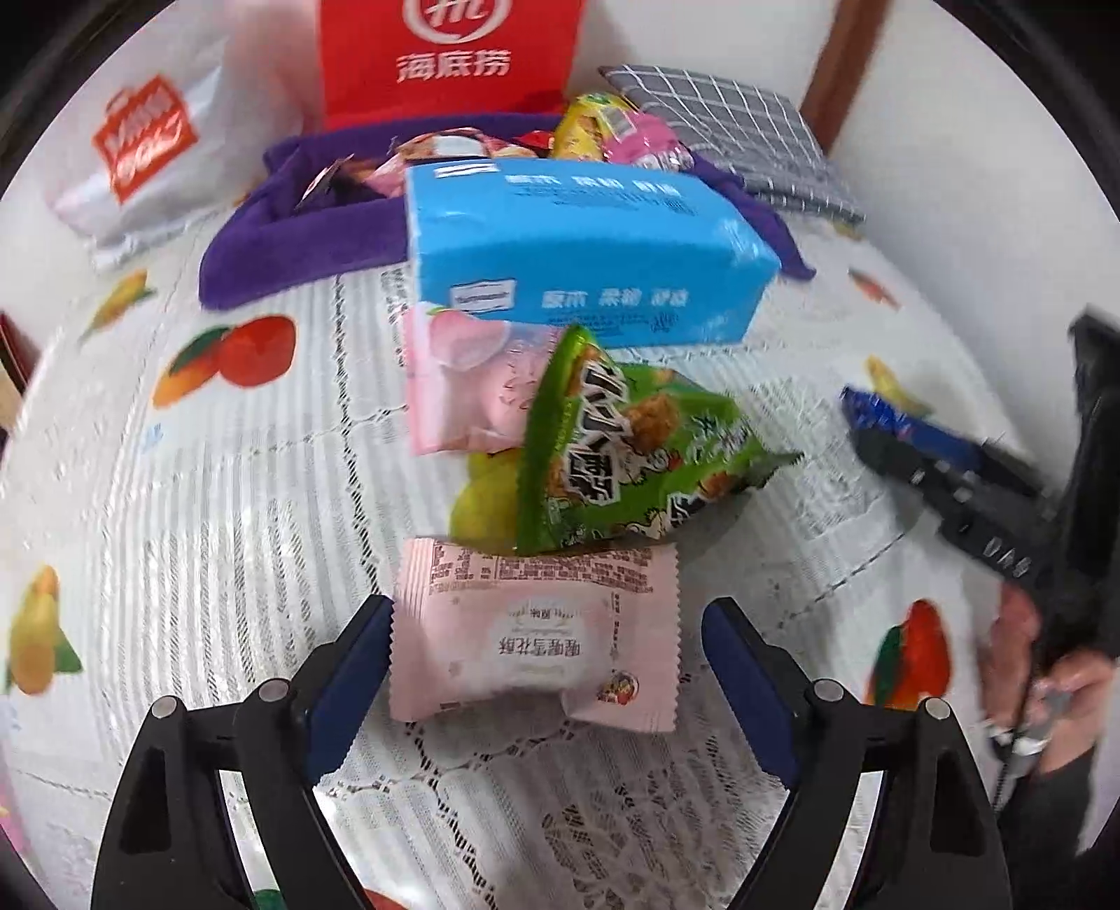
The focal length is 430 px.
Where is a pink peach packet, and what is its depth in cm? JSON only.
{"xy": [469, 378], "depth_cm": 12.7}
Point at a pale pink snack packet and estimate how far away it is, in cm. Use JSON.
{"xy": [539, 630], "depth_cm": 9.9}
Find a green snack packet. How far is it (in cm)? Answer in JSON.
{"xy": [630, 455], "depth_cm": 11.5}
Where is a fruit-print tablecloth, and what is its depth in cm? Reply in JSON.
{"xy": [210, 504], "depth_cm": 12.2}
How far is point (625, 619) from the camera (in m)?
0.106
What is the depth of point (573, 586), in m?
0.107
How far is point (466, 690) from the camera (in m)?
0.092
